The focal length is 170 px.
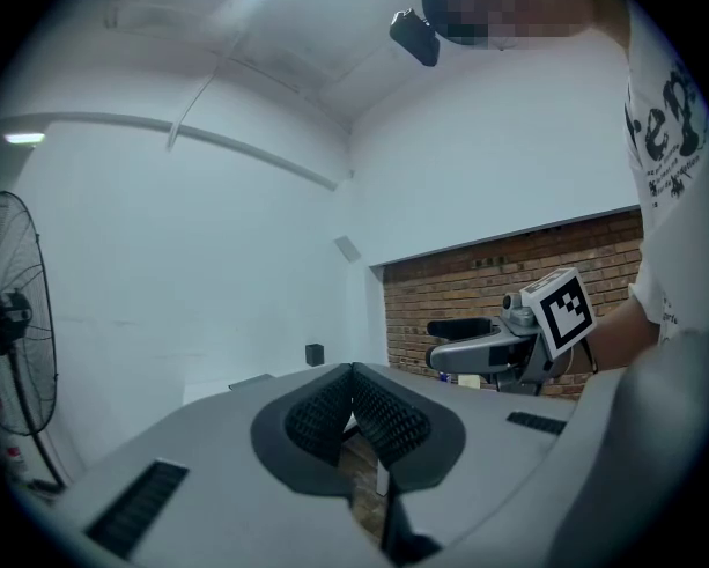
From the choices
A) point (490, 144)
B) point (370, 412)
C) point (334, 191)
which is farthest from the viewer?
point (334, 191)

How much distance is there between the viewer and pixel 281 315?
103.8 cm

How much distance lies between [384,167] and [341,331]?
1485 millimetres

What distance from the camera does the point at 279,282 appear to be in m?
1.05

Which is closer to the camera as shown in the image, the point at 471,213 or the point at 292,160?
the point at 471,213

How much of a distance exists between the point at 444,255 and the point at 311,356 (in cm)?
117.0

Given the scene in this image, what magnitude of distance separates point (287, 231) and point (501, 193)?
1.46 metres

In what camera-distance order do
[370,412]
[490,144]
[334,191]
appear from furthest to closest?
[334,191], [490,144], [370,412]

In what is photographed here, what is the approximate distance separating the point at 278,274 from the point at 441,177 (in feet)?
4.41

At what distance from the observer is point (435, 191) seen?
1117 millimetres

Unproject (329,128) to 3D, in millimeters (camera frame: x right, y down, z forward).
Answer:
(-274, -1681, 1495)

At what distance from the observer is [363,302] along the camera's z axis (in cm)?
137.3

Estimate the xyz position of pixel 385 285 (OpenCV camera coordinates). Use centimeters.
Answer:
(27.0, 1.0, 148.9)

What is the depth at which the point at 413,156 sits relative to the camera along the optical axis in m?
1.22

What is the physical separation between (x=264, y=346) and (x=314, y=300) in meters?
0.45

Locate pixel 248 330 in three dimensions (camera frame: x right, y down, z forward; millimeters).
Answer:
(-602, 266, 885)

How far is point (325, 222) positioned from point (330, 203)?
0.22 m

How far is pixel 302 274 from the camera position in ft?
3.87

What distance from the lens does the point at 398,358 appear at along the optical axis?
1.36 m

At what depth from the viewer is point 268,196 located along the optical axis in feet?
3.45

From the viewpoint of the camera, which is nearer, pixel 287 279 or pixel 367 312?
pixel 287 279

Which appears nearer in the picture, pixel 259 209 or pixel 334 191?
pixel 259 209

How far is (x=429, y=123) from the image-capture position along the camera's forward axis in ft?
3.68
